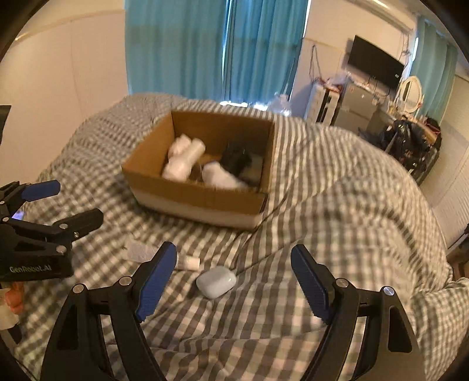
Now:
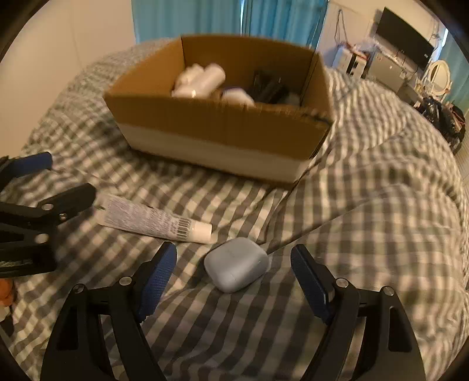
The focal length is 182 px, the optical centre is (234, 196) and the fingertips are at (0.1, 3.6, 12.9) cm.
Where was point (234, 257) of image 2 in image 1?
[215, 277]
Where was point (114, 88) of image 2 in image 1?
[127, 165]
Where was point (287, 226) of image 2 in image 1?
[248, 258]
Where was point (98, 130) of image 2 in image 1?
[113, 189]
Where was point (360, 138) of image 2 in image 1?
[309, 186]
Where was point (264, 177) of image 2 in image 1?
[234, 226]
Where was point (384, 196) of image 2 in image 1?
[315, 232]
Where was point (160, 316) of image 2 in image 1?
[169, 316]
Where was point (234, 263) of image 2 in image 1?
[215, 281]
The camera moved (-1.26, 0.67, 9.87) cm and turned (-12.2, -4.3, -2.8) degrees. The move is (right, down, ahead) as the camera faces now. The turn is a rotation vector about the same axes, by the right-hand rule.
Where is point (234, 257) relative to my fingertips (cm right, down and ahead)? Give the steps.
In image 1: (215, 277)
Lens distortion: too large to triangulate
Estimated depth ≈ 13.7 cm
Right of the camera ≈ 0.0 cm
Down from the camera ≈ 4.8 cm
Offset = (right, down, depth) − fingertips = (0.0, 4.8, 13.7) − (0.1, 3.6, 12.9) = (-0.1, 1.2, 0.8) cm
Would the fingertips close on that exact spot? maybe
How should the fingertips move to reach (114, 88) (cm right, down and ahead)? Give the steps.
In image 1: (127, 165)
Lens distortion: too large to triangulate
Estimated depth ≈ 13.6 cm
Right of the camera ≈ -12.9 cm
Down from the camera ≈ -11.6 cm
Offset = (right, down, depth) − fingertips = (-12.9, -11.6, 13.6) − (0.1, 3.6, 12.9) = (-13.0, -15.2, 0.7) cm
Would the fingertips close on that exact spot? no
